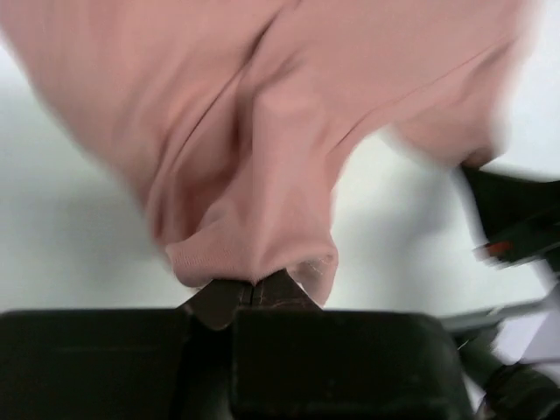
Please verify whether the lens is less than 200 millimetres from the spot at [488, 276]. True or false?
false
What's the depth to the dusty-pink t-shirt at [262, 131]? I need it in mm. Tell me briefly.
Estimated at 199 millimetres.
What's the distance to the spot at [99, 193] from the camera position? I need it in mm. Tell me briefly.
209 millimetres or so.
